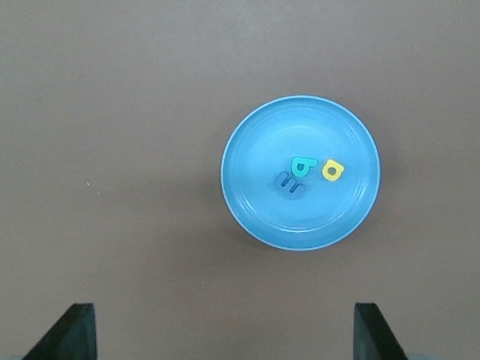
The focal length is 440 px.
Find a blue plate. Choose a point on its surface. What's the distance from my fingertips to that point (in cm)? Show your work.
Where the fingertips would meet: pixel (226, 313), depth ~ 16.4 cm
Blue plate: pixel (301, 168), depth ~ 56.3 cm
Ahead = object depth - fingertip depth = 56.3 - 16.4 = 39.9 cm
Right of the fingertips ~ 7.2 cm
Down from the fingertips ~ -3.6 cm
Total distance = sqrt(ahead**2 + right**2 + down**2) = sqrt(39.9**2 + 7.2**2 + (-3.6)**2) = 40.7 cm
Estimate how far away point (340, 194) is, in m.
0.566
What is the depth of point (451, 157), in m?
0.564
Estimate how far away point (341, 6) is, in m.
0.540
